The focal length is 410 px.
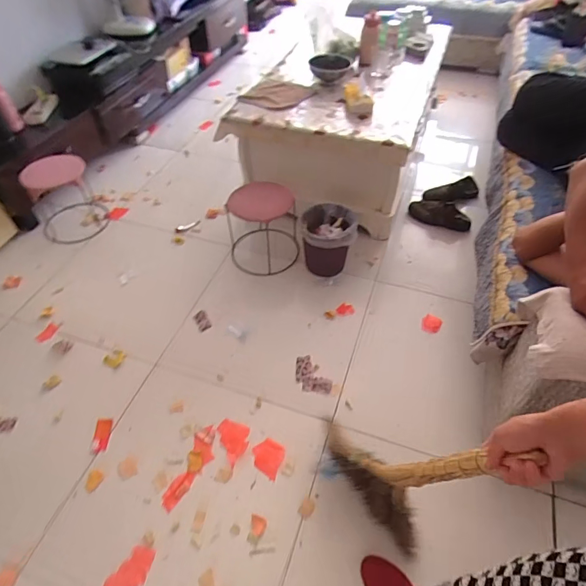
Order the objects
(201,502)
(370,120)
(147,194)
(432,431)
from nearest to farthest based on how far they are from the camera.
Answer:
(201,502), (432,431), (370,120), (147,194)

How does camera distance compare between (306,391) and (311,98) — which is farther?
(311,98)

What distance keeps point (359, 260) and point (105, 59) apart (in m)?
1.485

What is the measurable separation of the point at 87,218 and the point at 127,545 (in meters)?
1.368

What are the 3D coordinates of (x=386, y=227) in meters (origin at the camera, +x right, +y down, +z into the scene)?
(0.419, -0.293, 1.857)

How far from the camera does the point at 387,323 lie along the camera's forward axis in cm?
157.1

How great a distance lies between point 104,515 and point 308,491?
541mm

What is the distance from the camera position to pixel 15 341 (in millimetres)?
1464

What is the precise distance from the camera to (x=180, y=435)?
1229mm

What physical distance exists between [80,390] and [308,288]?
34.53 inches

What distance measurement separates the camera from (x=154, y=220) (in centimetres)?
188.9

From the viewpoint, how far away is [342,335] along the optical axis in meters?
1.514

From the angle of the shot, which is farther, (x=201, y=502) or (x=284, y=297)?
(x=284, y=297)

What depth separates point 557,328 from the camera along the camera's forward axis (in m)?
0.856

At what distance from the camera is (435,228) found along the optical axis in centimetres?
194.4

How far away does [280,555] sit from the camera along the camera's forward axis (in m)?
1.036

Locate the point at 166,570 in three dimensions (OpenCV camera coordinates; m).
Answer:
(-0.310, 0.678, 1.011)

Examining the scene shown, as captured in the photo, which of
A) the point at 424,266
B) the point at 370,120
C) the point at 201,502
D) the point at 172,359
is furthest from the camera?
the point at 424,266

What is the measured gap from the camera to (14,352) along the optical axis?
1432 millimetres

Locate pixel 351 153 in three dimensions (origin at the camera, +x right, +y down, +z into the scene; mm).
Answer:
(223, -532, 1572)

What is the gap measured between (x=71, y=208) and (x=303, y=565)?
1.663 meters

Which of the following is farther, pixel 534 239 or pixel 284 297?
pixel 284 297

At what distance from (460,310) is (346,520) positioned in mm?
923
